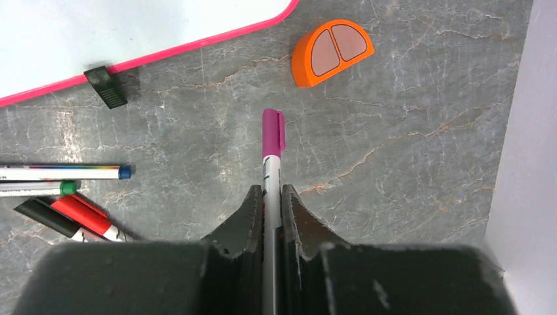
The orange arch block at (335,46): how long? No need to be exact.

7 cm

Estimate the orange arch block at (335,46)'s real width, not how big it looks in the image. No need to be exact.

4 cm

